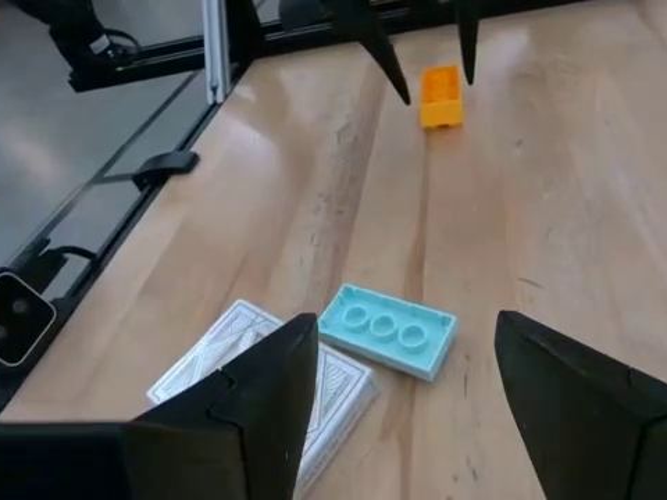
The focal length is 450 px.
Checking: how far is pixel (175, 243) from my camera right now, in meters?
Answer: It's roughly 0.332 meters from the lens.
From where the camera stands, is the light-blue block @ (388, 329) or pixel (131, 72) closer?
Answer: The light-blue block @ (388, 329), by the look of it.
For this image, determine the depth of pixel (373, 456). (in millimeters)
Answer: Approximately 186 millimeters.
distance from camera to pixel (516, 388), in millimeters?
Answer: I'd say 91 millimeters.
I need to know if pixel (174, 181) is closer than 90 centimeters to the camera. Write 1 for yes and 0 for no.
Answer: 1
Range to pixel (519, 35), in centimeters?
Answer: Approximately 43.4 centimeters.
